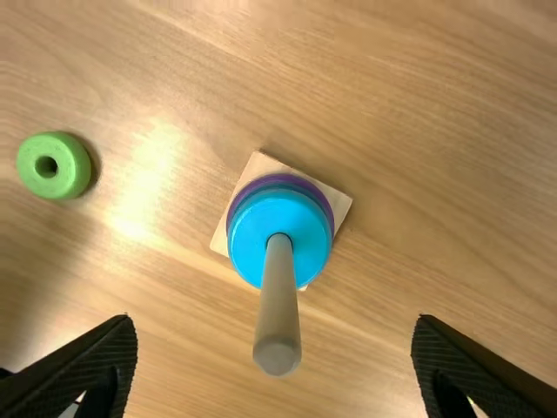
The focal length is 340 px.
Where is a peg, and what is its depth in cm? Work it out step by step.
Pixel: (279, 305)
Endpoints: (259, 305), (298, 305)
Size in pixels = 298 − 259 = 39 px
Physical size ≈ 1.3 cm
Depth = focal length × physical size ÷ size in pixels = 340 × 1.3 ÷ 39 = 11.3 cm
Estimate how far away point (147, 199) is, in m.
0.276
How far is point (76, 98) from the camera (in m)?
0.261
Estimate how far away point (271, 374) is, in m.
0.094
